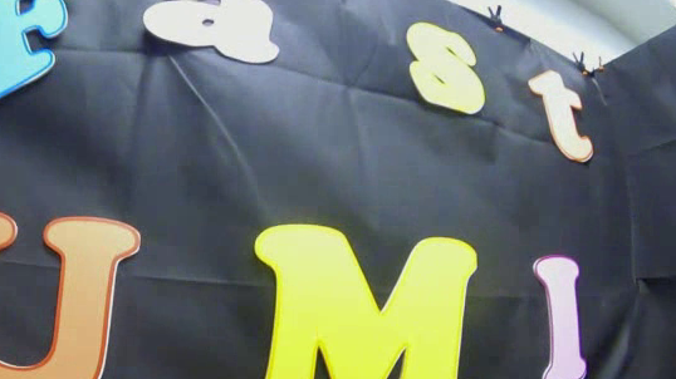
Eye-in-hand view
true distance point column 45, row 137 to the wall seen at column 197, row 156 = 22.1 cm
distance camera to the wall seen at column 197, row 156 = 51.5 cm
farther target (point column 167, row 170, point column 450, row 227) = Point column 450, row 227
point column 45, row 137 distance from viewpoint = 44.5 cm
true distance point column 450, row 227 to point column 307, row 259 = 27.0 cm
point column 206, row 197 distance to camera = 49.8 cm
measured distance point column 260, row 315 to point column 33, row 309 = 28.8 cm
